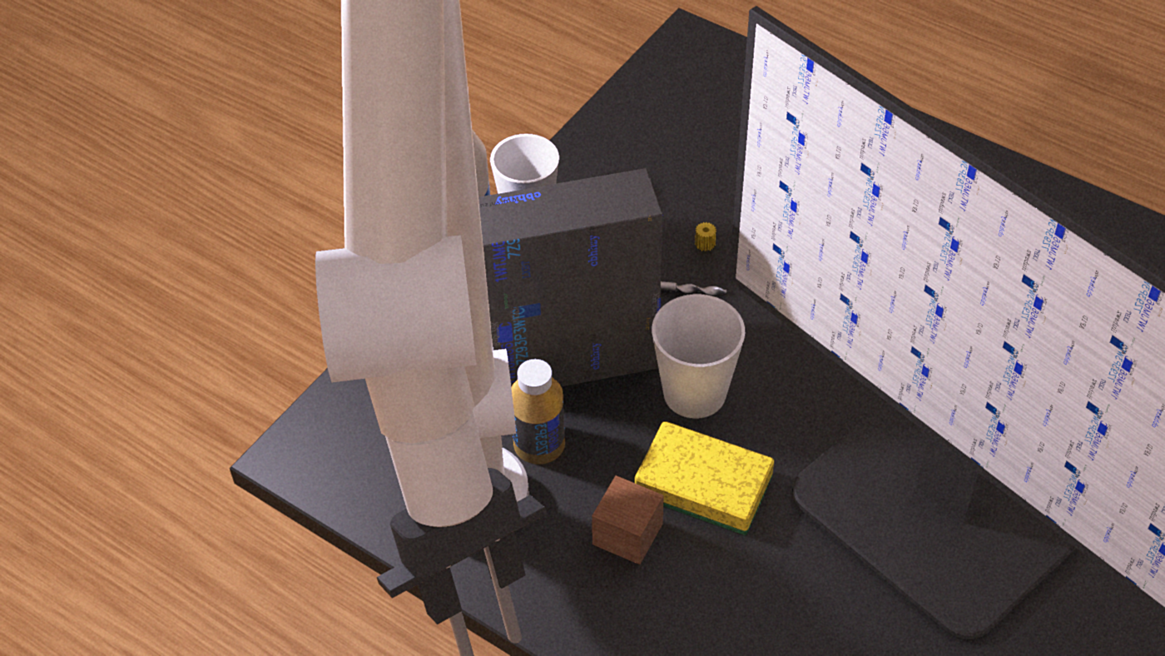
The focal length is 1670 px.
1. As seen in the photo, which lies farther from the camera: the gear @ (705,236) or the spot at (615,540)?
gear @ (705,236)
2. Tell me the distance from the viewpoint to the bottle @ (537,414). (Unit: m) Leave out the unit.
1.49
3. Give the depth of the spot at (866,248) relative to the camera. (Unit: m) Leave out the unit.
1.35
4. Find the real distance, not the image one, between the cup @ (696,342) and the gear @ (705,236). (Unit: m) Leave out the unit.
0.15
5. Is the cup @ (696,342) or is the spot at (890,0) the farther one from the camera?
spot at (890,0)
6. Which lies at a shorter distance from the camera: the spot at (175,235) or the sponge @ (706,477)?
sponge @ (706,477)
